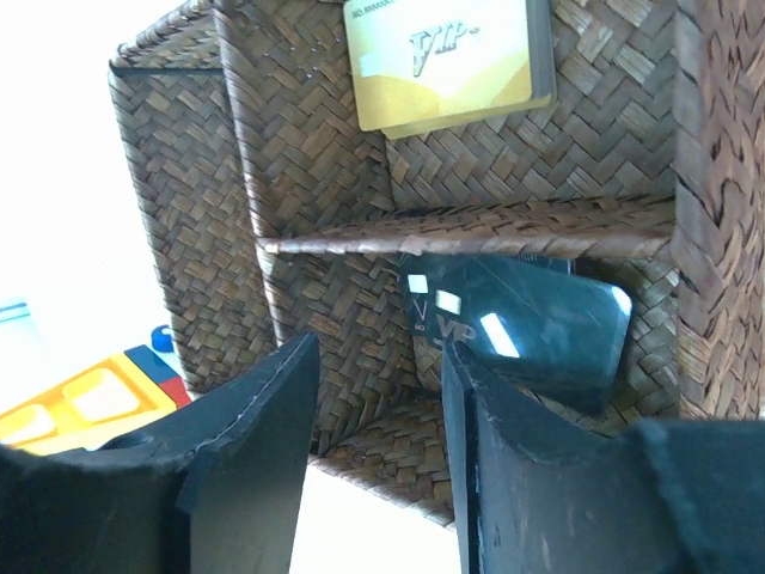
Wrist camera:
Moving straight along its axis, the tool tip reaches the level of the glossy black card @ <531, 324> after 3.8 cm.
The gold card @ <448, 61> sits 11.2 cm from the gripper's fingertips.
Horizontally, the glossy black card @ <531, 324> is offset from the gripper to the right.
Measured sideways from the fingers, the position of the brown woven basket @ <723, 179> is 7.2 cm right.
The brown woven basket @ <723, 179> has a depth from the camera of 10.4 cm.
